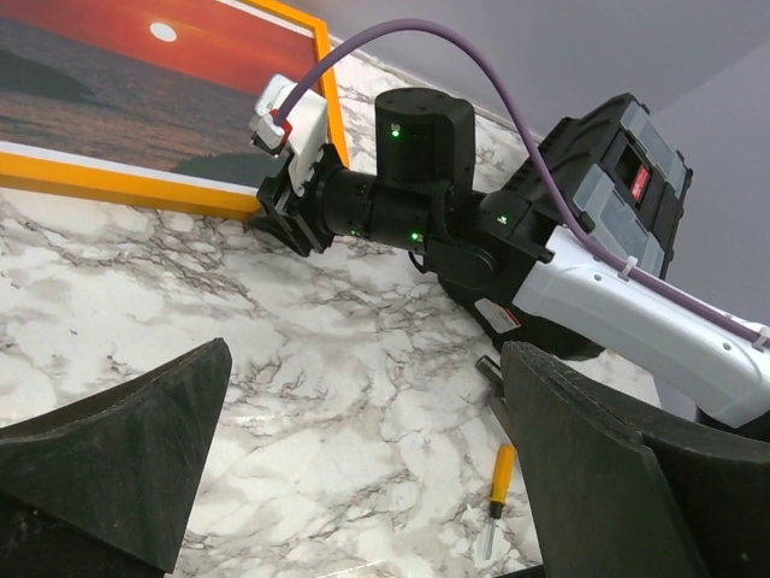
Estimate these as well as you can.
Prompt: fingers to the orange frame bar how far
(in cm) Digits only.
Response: 38.6

